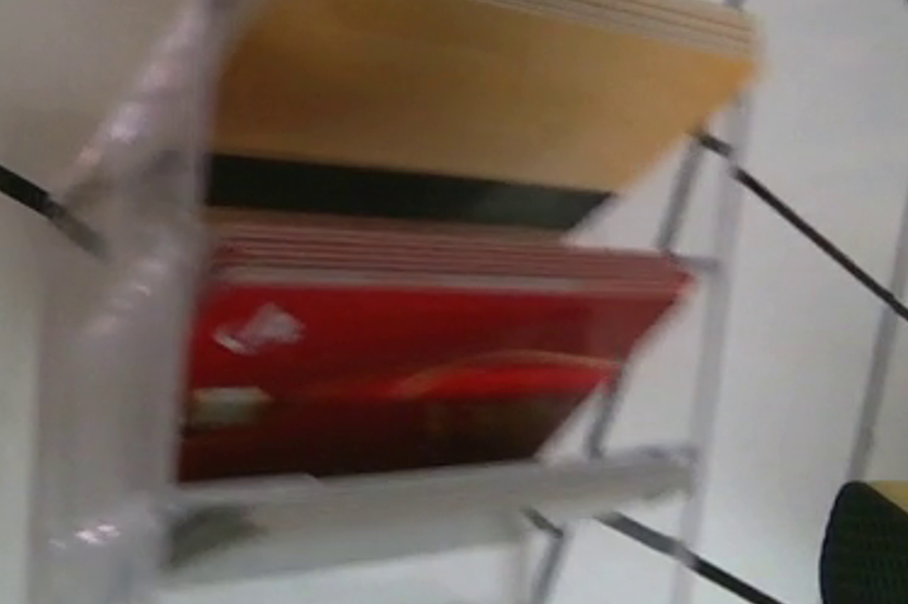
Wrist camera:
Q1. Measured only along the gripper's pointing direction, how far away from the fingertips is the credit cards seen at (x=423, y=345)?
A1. approximately 4.7 centimeters

